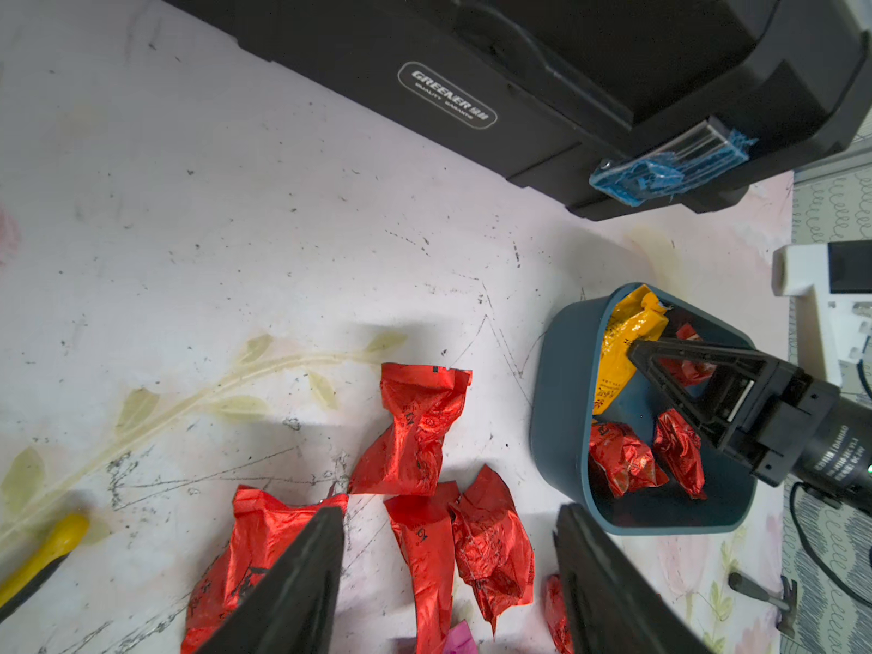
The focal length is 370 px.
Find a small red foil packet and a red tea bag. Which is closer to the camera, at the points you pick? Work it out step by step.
Small red foil packet: pixel (622, 455), depth ~ 29.2 cm
Red tea bag: pixel (422, 391), depth ~ 20.8 cm
Compare the depths: 20.8 < 29.2
Closer: red tea bag
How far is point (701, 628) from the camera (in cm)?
40.8
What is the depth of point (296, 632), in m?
0.07
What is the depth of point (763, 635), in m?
0.48
